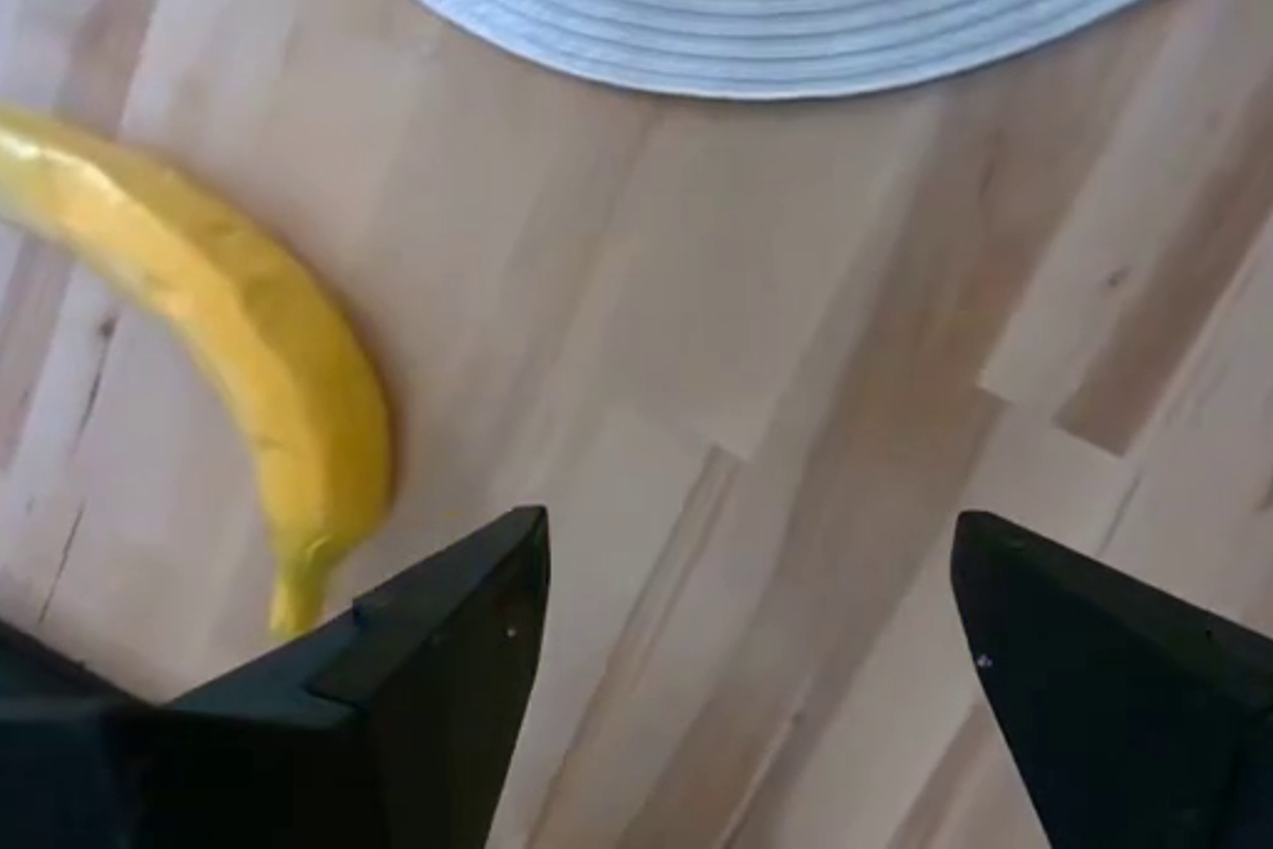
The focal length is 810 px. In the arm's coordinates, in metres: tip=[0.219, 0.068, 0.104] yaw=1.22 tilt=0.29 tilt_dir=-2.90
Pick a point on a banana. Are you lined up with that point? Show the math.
Banana: pixel (63, 182)
Going straight down, the gripper lands at: (804, 430)
Error right in the picture ≈ -0.203 m
Error up in the picture ≈ 0.071 m
Picture right, in the arm's axes = (cos(yaw), sin(yaw)) = (cos(1.22), sin(1.22)) = (0.344, 0.939)
Picture up, in the arm's axes = (-sin(yaw), cos(yaw)) = (-0.939, 0.344)
Move = error right × picture right + error up × picture up = -0.203 × (0.344, 0.939) + 0.071 × (-0.939, 0.344) = (-0.137, -0.166) m
Target = tip + move = (0.219, 0.068) + (-0.137, -0.166) = (0.082, -0.098) m
Length of the move = √((-0.137)² + (-0.166)²) = 0.215 m
Lined up (within 0.02 m)? 0.215 ≥ 0.02, so no
